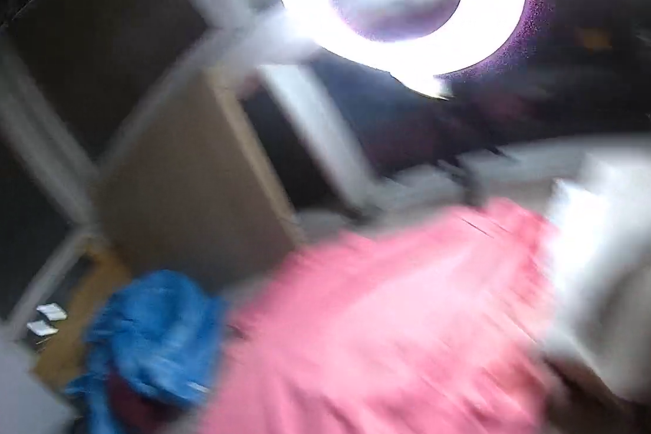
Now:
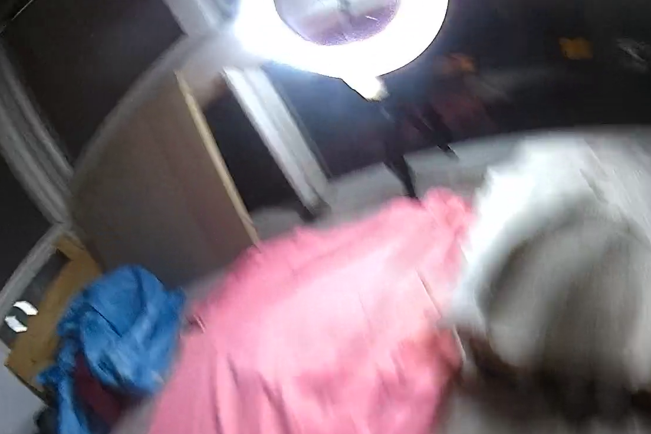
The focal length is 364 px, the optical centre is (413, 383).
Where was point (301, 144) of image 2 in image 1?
[346, 144]
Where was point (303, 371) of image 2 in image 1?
[375, 390]
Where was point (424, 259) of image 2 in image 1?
[498, 275]
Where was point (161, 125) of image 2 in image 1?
[196, 122]
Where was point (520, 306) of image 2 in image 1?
[620, 338]
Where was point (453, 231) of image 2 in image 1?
[527, 247]
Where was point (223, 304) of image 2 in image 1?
[271, 312]
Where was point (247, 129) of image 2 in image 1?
[289, 127]
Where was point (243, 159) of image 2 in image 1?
[284, 159]
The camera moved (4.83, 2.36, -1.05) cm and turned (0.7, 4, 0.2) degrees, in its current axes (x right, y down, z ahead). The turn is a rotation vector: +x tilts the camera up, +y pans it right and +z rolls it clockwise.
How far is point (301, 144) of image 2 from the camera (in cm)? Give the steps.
Same point in image 1: (346, 144)
Lens distortion: too large to triangulate
Estimated depth: about 54.8 cm
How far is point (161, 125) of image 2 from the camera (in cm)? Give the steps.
Same point in image 1: (196, 122)
Lens distortion: too large to triangulate
Estimated depth: about 36.5 cm
